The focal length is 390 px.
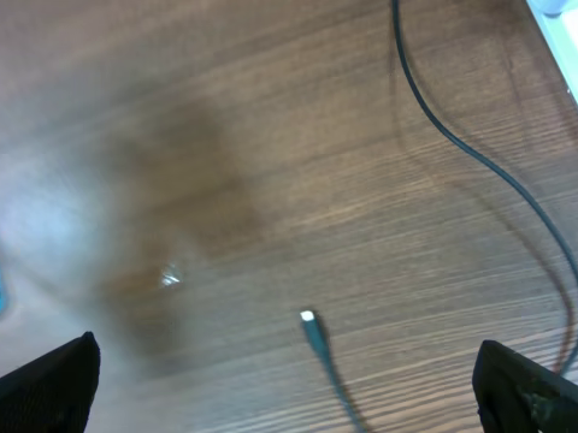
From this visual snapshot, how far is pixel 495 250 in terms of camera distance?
0.287 meters

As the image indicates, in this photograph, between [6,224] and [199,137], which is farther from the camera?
[6,224]

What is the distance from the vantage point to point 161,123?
0.329 m

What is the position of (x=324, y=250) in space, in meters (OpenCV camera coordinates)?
(0.028, 0.027, 0.305)

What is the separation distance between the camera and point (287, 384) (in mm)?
304

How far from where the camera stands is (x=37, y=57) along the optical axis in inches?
13.79

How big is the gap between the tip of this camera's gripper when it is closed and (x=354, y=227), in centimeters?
21.5

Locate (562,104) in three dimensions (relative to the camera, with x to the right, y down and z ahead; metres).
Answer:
(0.201, -0.083, 0.285)

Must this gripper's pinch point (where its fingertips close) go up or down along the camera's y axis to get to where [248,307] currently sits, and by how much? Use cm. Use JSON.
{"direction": "down", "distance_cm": 3.8}

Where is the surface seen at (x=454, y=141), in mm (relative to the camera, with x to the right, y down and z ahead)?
(125, -57, 295)

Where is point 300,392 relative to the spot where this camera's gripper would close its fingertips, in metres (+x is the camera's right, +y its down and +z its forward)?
(0.010, 0.102, 0.207)

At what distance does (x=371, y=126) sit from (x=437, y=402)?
213mm

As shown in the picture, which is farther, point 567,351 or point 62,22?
point 62,22

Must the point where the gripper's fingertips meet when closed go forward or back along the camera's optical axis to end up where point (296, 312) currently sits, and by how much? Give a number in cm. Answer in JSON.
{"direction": "forward", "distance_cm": 21.0}

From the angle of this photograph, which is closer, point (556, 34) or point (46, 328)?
point (556, 34)

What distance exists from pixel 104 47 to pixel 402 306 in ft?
1.094

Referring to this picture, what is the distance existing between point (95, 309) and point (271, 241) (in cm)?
16.3

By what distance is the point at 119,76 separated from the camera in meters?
0.337

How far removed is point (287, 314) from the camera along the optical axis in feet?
1.005

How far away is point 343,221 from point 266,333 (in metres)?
0.107

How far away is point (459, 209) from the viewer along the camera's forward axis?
29.2cm

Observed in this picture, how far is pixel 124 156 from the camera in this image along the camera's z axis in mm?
333

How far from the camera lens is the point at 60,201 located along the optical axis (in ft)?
1.114

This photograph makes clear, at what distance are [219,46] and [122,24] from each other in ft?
0.307

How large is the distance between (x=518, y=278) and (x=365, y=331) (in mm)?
118
